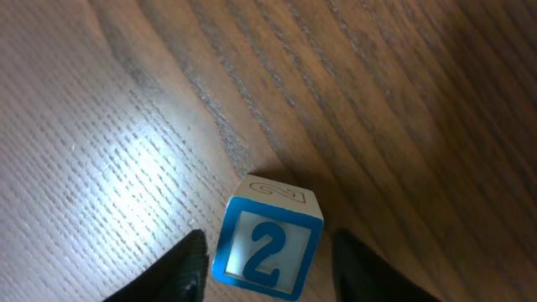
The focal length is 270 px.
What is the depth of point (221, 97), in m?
0.110
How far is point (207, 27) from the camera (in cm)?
10.6
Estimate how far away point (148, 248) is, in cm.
12.0
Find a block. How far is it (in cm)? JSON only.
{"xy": [273, 217], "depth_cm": 8.4}
